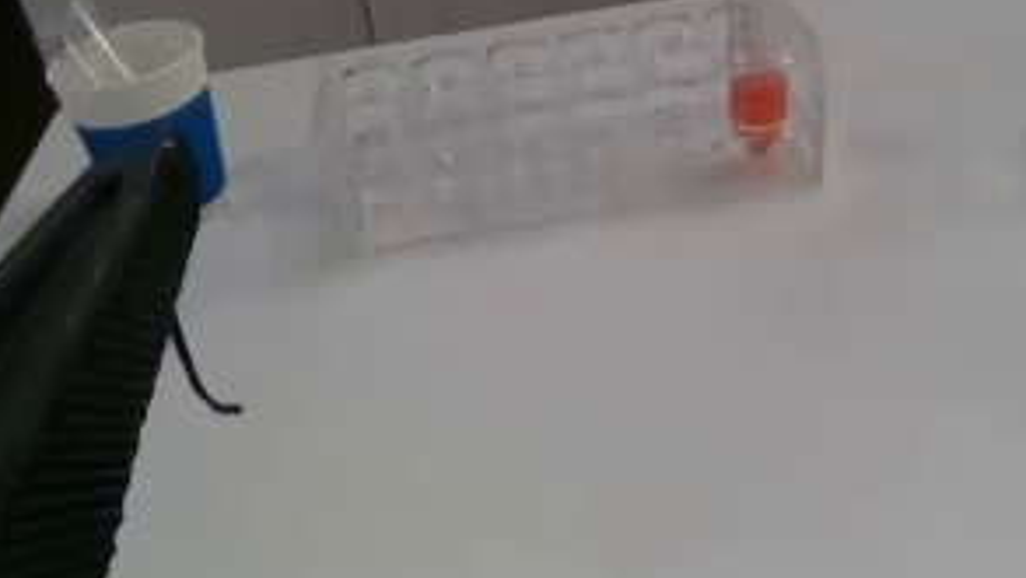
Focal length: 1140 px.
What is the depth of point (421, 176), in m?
0.538
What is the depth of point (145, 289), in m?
0.104
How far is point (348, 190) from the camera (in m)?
0.536
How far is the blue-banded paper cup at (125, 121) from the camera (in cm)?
54.1
